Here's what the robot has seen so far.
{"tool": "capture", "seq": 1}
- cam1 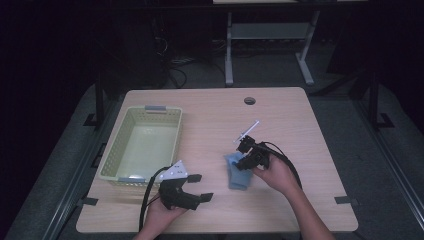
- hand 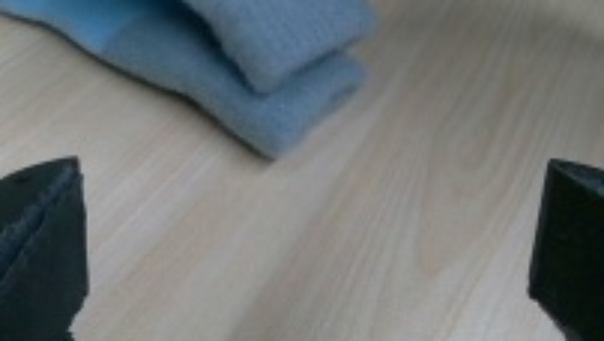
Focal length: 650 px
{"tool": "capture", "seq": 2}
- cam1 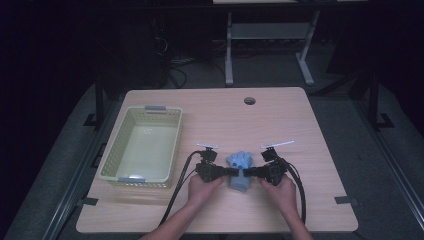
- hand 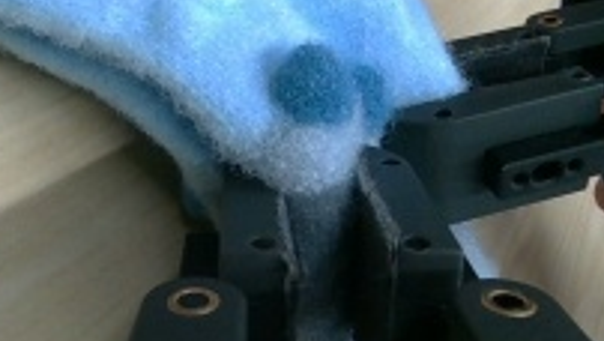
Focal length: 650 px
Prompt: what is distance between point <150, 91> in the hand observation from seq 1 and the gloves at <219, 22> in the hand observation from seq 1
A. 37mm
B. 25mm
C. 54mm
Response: A.

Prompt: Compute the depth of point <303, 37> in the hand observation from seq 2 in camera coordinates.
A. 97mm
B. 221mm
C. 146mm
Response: A.

